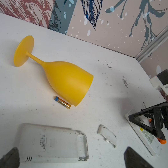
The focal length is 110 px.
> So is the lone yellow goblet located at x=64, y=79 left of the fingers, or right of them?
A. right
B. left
B
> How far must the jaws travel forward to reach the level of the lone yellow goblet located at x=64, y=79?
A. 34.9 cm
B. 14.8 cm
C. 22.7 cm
B
